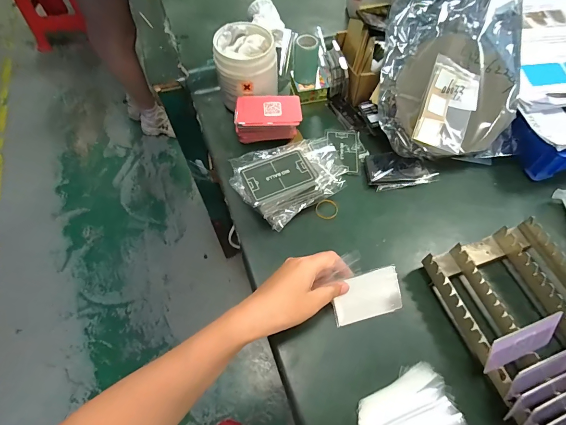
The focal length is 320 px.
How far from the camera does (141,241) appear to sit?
1248 mm

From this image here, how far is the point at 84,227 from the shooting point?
1.28 m

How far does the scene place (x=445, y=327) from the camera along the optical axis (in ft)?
1.21

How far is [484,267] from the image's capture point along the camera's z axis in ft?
1.35

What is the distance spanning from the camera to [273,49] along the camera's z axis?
1.597 ft

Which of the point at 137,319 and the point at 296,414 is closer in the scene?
the point at 296,414

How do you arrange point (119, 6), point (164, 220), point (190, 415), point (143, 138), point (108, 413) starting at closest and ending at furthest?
point (108, 413) → point (190, 415) → point (119, 6) → point (164, 220) → point (143, 138)

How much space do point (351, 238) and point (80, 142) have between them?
4.985ft

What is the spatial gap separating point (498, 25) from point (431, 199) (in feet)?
0.85

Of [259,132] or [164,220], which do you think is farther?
[164,220]

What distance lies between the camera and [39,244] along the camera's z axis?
4.158 ft

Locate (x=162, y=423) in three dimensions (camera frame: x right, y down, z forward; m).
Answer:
(-0.113, 0.199, 0.296)

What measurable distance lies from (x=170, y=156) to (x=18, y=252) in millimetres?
676

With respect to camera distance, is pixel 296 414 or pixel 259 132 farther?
pixel 259 132

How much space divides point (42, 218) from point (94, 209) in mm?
195

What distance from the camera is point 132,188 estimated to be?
1373 millimetres

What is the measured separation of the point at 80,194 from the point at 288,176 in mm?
1290

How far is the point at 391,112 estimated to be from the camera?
0.47 m

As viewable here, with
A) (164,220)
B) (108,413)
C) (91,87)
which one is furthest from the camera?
(91,87)

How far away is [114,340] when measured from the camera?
1.08m

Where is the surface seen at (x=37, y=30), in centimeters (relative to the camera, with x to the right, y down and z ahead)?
(-130.2, -96.9, 180.9)

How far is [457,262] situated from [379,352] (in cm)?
15.0

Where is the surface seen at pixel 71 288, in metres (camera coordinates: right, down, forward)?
(-0.749, 0.274, 1.161)
